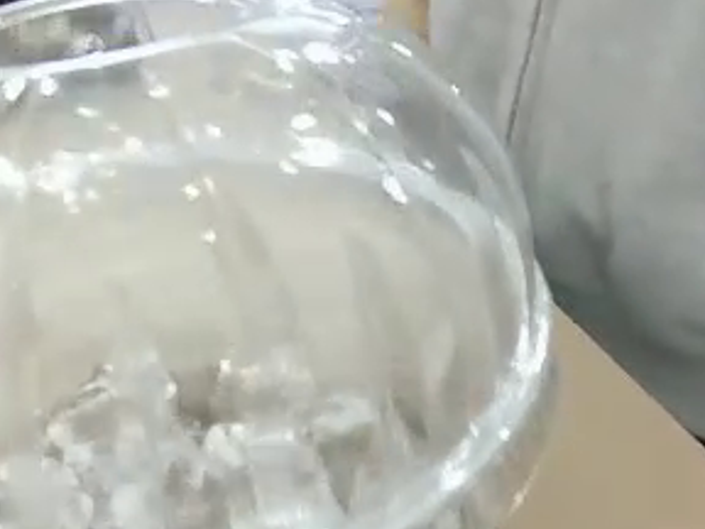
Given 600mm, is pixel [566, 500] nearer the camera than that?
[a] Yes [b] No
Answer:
a
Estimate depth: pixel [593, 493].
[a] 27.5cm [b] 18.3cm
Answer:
a
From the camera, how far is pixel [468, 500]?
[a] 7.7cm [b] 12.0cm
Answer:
a
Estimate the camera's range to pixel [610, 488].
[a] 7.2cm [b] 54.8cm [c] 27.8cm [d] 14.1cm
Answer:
c
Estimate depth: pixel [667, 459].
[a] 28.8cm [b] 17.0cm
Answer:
a
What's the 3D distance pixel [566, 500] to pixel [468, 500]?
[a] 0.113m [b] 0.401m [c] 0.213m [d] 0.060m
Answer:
c
